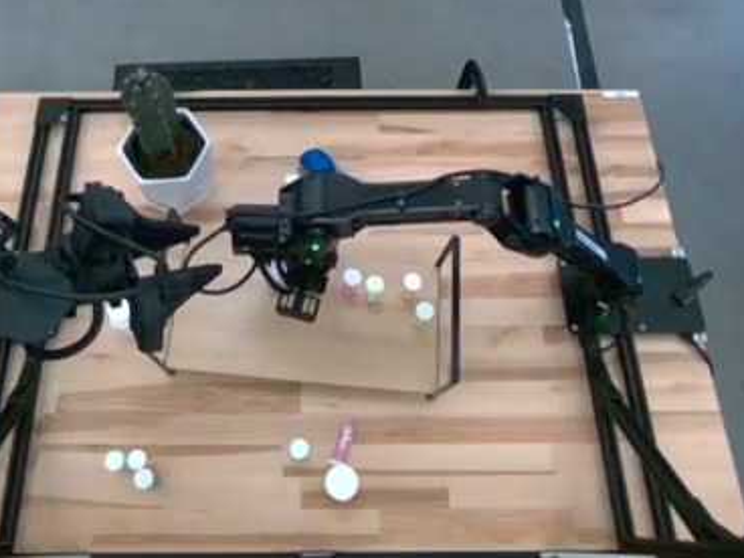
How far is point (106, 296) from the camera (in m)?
0.58
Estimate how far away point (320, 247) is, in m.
0.79
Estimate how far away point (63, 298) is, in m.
0.56
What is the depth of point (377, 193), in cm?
72.3
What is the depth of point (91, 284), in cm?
56.8
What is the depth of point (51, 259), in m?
0.56
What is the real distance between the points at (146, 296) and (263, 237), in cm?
25.9
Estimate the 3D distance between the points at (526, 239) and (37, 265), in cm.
50.6
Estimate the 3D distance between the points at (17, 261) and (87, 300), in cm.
10.9
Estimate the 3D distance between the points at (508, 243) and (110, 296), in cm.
43.5
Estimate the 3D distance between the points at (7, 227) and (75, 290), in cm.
8.0
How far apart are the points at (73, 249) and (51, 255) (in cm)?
1.9
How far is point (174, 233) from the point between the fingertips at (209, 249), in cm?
4.0
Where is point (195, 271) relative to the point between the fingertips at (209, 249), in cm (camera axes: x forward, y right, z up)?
-4.6, -0.7, -1.7
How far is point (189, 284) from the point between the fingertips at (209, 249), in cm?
5.5
